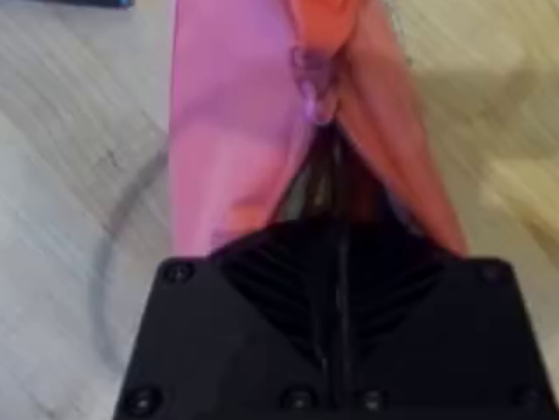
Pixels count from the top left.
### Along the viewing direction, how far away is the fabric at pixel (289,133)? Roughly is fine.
18 centimetres

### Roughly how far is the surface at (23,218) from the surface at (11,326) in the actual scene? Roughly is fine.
5 centimetres

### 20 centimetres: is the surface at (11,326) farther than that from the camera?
Yes

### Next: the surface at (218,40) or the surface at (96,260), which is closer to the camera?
The surface at (218,40)

